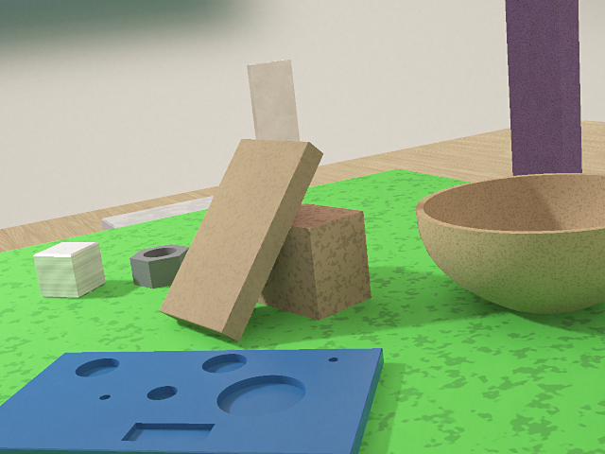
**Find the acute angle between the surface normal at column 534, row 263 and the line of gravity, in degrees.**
about 77 degrees

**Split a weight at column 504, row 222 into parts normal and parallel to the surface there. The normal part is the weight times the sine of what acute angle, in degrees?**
about 30 degrees

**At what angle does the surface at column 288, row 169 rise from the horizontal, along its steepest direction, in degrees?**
about 50 degrees

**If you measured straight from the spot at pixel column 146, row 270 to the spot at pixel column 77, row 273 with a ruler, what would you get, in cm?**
about 5 cm

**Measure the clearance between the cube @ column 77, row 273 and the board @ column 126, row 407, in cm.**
about 12 cm

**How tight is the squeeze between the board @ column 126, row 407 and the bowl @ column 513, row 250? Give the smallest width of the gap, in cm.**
about 6 cm

